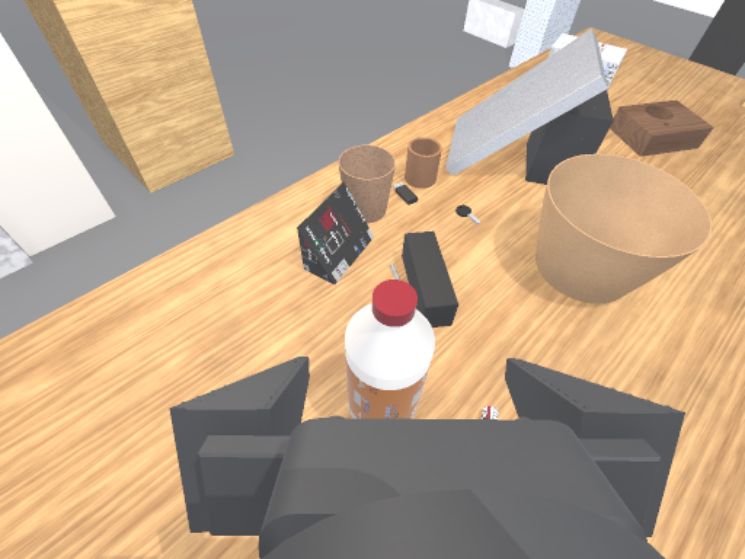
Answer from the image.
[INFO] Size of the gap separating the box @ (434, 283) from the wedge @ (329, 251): 47mm
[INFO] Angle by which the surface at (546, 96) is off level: 46 deg
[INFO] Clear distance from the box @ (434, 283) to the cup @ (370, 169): 67mm
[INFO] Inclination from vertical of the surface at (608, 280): 13 deg
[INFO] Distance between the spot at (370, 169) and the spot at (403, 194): 61mm
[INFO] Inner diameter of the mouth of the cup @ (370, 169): 69mm
